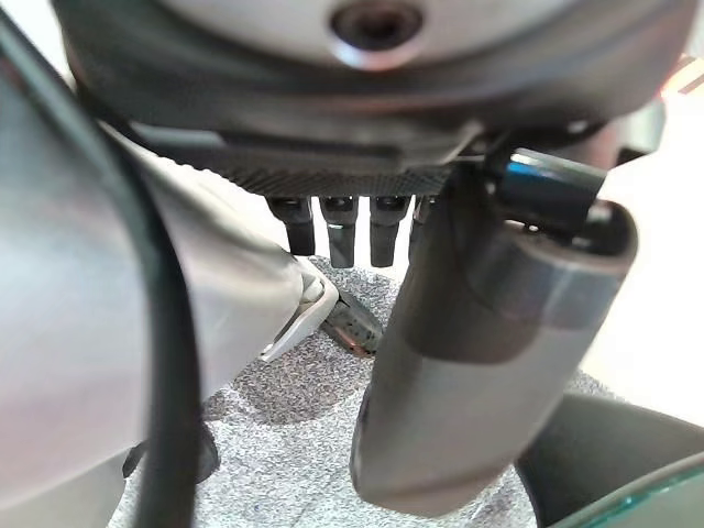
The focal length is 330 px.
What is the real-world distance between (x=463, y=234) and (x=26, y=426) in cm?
9.3

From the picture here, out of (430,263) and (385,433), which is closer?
(430,263)

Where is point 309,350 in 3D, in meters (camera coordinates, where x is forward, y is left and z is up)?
(0.510, 0.087, -0.108)

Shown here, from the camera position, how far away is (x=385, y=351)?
9.2 cm

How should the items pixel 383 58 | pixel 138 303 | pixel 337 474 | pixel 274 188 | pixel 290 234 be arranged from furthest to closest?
pixel 337 474 > pixel 290 234 > pixel 274 188 > pixel 138 303 > pixel 383 58

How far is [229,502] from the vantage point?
0.506 metres

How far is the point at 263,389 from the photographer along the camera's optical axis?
50.6cm

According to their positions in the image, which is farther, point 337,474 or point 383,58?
point 337,474

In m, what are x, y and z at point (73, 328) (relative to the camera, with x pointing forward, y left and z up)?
(0.066, 0.057, -0.009)

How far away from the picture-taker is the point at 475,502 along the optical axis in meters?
0.525

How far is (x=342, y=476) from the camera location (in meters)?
0.522

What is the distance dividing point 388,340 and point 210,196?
0.069 m

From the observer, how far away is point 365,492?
11.4 cm

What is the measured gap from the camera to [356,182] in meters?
0.087

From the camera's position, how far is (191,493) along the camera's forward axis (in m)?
0.060

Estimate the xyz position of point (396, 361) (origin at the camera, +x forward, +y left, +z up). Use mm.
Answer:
(85, -7, -21)

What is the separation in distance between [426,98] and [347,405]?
1.702 feet

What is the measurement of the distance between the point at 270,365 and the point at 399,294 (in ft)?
1.525

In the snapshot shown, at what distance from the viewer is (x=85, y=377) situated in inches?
2.86

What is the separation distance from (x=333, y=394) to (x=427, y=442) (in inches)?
17.77

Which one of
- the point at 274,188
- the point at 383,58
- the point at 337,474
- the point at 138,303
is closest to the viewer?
the point at 383,58

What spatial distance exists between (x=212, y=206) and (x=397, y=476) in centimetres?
9.8
